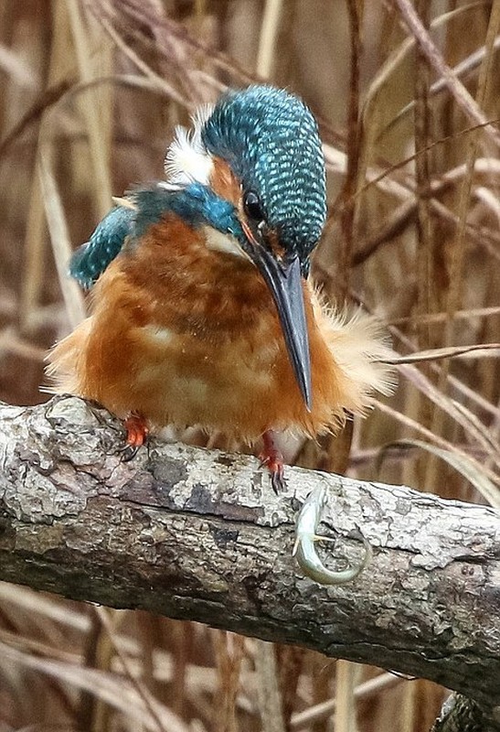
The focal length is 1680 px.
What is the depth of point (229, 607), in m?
0.36
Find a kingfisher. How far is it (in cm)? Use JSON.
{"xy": [223, 291], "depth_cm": 40.5}
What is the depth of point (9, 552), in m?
0.35
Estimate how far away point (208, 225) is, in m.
0.40
